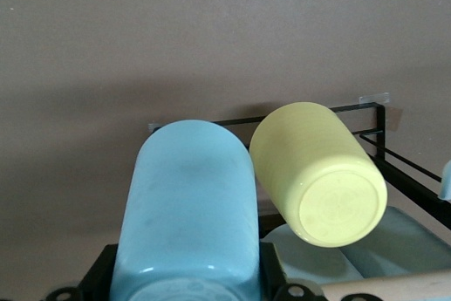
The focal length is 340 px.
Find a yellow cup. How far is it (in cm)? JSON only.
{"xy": [318, 176], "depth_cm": 17.5}
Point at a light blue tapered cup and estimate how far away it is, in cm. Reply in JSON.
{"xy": [187, 278], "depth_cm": 11.6}
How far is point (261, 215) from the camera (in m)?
0.363
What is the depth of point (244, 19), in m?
0.309
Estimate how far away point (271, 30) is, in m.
0.313
